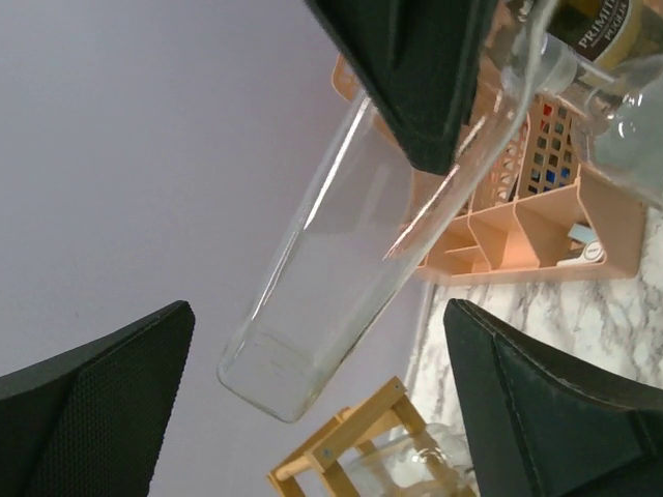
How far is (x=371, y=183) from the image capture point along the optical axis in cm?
15.9

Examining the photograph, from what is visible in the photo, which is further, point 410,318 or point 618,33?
point 410,318

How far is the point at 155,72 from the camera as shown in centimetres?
65.9

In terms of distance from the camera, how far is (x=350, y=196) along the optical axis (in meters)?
0.164

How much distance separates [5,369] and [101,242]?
18.9cm

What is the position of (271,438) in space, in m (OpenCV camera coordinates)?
(-0.087, 0.280, 0.658)

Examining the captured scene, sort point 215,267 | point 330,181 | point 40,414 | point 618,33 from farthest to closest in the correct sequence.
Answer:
point 215,267
point 618,33
point 330,181
point 40,414

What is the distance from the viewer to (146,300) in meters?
0.619

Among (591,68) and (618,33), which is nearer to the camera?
(591,68)

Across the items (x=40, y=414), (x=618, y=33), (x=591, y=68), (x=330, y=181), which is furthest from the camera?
(x=618, y=33)

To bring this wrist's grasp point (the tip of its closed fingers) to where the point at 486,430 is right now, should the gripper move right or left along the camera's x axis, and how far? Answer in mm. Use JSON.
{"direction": "right", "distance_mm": 43}

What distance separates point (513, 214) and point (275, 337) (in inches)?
15.18

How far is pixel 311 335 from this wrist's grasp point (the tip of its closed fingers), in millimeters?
59

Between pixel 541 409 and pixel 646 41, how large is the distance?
390 millimetres

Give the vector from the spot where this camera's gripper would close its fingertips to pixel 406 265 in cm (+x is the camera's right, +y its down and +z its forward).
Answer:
(3.4, -1.4, 2.5)

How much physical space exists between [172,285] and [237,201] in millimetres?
155

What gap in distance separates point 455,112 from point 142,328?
0.106 meters

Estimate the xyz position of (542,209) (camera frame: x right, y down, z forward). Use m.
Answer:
(0.225, -0.041, 0.473)

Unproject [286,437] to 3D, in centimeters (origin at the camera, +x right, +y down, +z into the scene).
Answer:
(-6.7, 28.2, 66.5)

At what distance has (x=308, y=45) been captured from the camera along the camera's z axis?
75.2cm

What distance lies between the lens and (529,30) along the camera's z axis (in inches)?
5.51

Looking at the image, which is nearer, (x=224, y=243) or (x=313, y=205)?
(x=313, y=205)

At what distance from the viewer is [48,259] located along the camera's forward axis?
0.583 meters

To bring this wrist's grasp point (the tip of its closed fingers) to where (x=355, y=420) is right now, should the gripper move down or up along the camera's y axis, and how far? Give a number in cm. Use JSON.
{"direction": "down", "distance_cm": 13.8}

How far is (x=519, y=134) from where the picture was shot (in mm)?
595

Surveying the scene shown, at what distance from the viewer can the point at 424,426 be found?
448 millimetres

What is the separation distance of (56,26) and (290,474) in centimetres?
65.1
